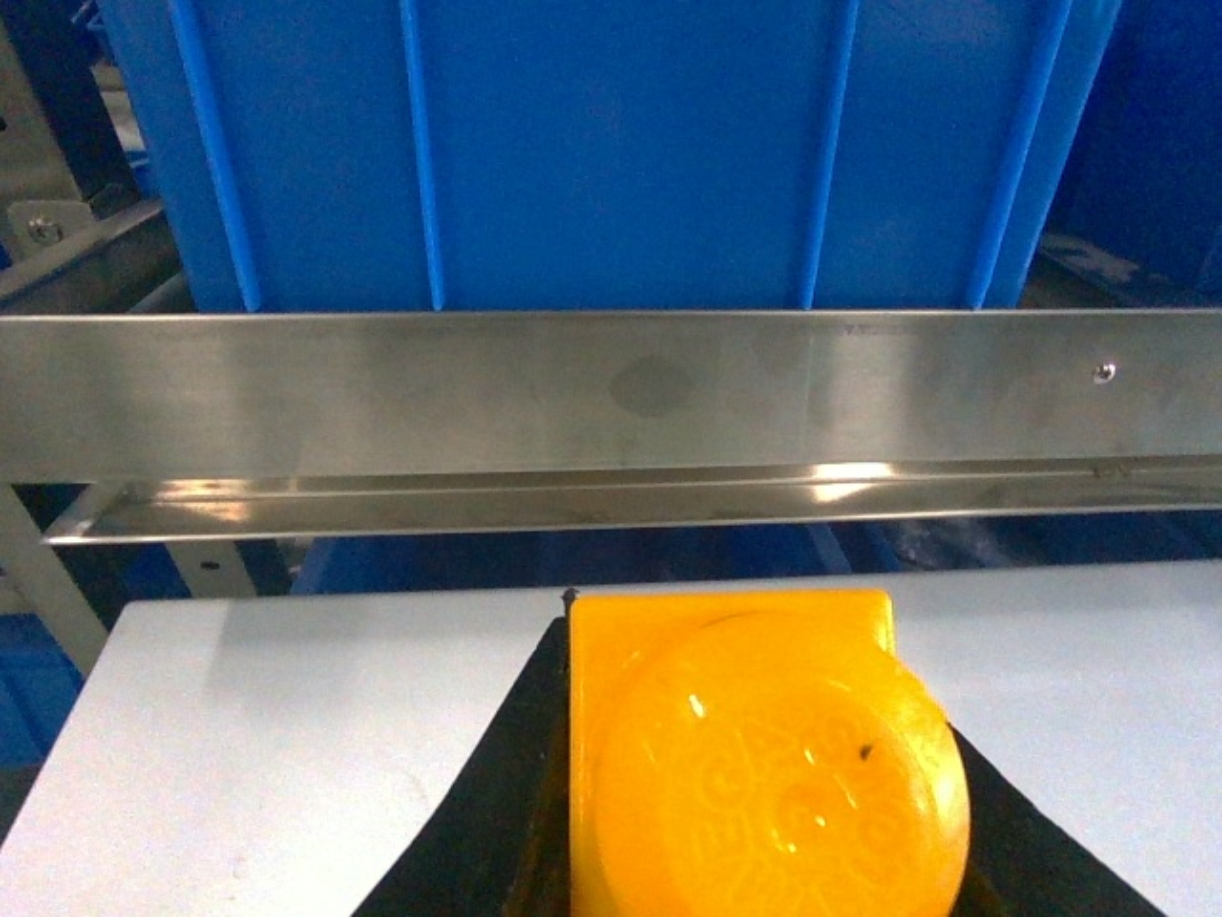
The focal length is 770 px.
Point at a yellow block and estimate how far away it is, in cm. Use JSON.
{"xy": [764, 765], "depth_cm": 6.1}
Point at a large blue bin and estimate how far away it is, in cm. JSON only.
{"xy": [611, 151], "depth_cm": 25.7}
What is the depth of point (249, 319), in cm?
26.9
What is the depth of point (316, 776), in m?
0.336
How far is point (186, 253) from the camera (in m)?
0.267
